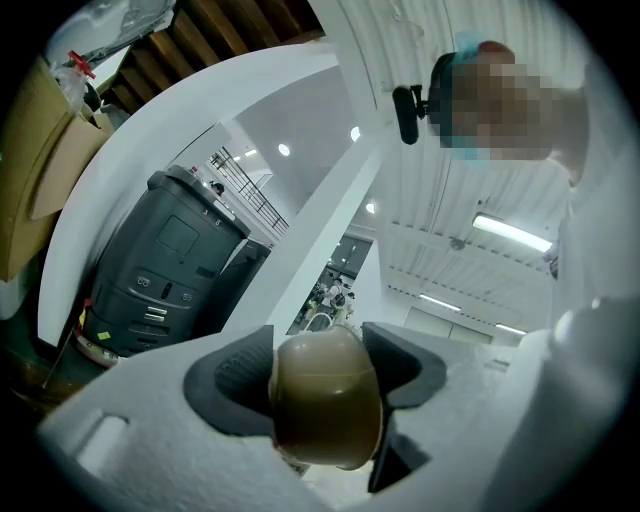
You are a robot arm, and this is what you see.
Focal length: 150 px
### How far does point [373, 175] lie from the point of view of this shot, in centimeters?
110.2cm

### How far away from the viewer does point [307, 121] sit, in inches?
124.5in

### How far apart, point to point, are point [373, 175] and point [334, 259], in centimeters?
609.2cm

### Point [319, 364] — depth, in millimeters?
69mm

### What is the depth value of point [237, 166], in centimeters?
423.8cm

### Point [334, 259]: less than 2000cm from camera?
Yes

